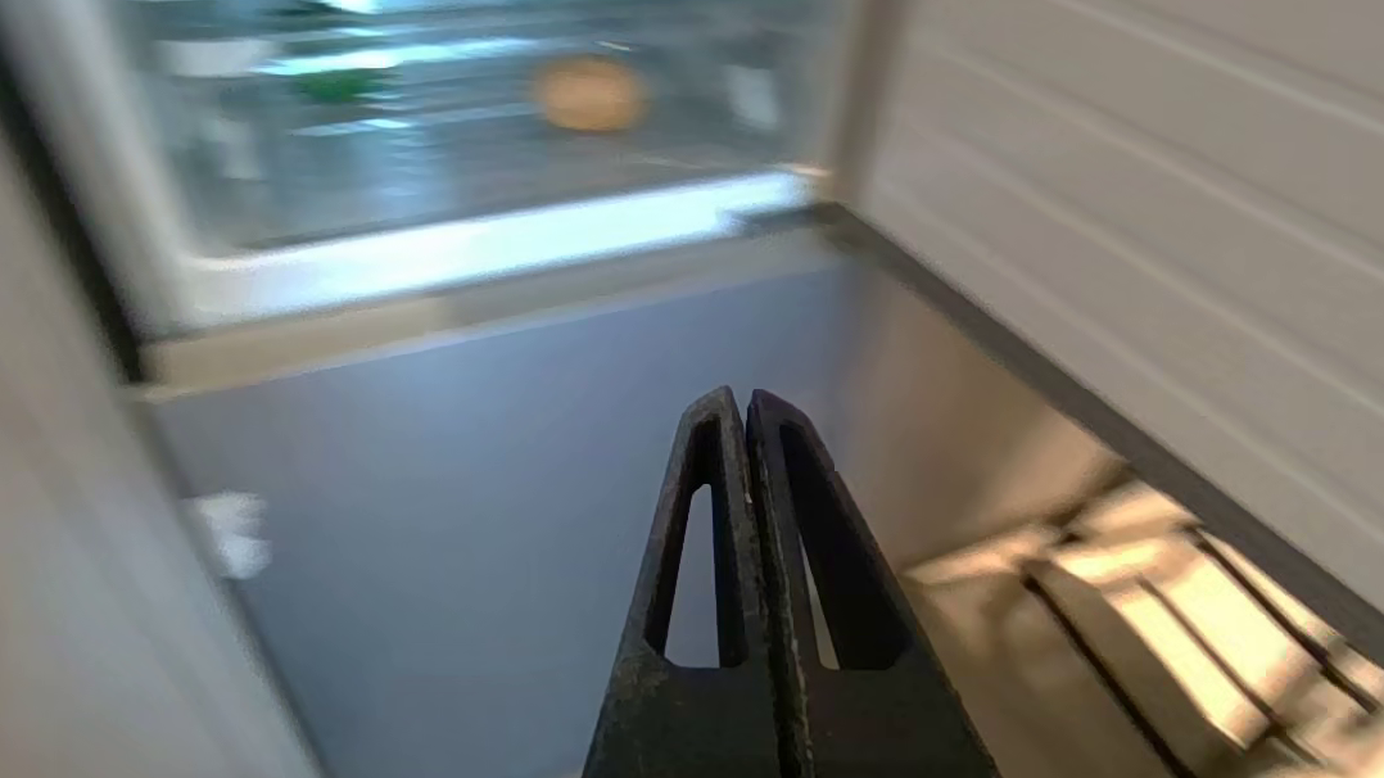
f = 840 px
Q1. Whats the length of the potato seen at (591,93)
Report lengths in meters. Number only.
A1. 0.087

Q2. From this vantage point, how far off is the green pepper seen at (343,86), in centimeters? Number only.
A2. 54.8

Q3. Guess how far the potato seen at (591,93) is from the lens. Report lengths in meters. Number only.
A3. 0.626

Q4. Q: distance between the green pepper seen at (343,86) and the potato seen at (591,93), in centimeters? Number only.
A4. 17.6

